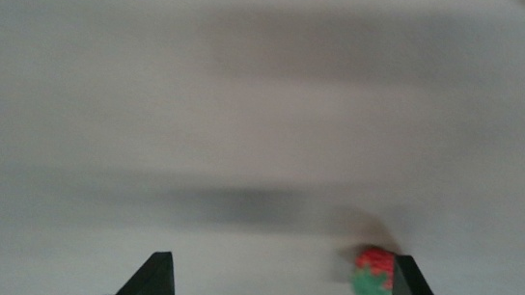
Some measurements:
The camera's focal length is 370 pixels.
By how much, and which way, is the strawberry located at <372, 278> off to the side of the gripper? 46 mm right
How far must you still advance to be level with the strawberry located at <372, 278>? approx. 44 mm
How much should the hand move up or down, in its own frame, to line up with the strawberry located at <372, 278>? 33 mm down
